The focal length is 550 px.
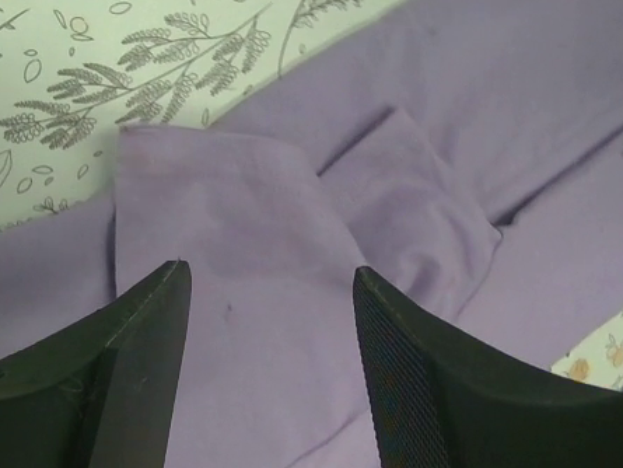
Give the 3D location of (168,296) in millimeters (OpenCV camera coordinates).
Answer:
(-32, 14, 121)

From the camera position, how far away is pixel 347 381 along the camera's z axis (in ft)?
0.937

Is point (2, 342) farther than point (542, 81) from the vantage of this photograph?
No

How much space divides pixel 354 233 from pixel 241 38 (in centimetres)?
10.0

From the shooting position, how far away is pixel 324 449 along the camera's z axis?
28.8 centimetres

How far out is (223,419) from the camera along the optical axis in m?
0.254

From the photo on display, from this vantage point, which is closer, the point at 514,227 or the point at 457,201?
the point at 457,201

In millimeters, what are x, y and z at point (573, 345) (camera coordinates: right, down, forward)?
(164, 70, 360)

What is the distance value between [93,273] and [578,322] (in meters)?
0.294

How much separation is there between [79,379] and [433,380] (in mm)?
48

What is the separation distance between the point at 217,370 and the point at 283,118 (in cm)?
11.4

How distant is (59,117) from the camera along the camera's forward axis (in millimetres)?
196

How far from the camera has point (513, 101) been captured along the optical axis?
0.287 metres

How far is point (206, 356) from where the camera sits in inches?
9.39

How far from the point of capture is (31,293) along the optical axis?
0.198m

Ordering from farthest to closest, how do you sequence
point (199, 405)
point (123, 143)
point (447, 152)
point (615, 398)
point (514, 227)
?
point (514, 227), point (447, 152), point (199, 405), point (123, 143), point (615, 398)

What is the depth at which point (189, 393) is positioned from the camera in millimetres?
239

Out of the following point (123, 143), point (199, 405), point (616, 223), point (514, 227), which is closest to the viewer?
point (123, 143)

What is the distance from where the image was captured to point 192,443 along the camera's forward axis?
25.0 cm

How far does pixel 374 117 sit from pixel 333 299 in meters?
0.088

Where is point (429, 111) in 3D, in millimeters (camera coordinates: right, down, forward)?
(56, -59, 266)

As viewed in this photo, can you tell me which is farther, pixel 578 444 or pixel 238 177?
pixel 238 177
